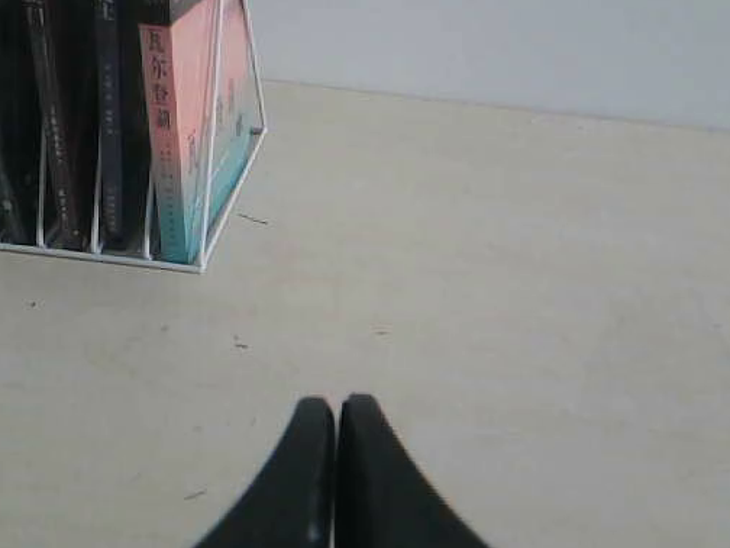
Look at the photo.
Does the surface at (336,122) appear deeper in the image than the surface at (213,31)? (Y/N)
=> Y
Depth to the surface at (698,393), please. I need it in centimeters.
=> approximately 38.7 cm
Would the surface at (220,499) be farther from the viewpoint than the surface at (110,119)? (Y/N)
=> N
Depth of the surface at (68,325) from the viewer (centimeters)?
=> approximately 38.6 cm
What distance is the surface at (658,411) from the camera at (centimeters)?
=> approximately 37.4 cm
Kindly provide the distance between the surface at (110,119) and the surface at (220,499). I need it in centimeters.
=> approximately 21.4 cm
